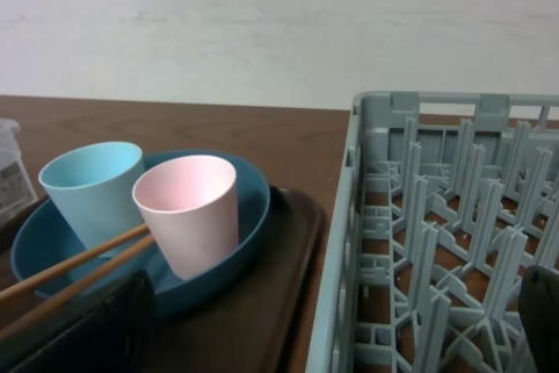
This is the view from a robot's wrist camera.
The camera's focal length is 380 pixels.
1. Let's figure out how wide the pinkish-white cup located at (186, 188) is. No need to be exact.
Approximately 7 cm.
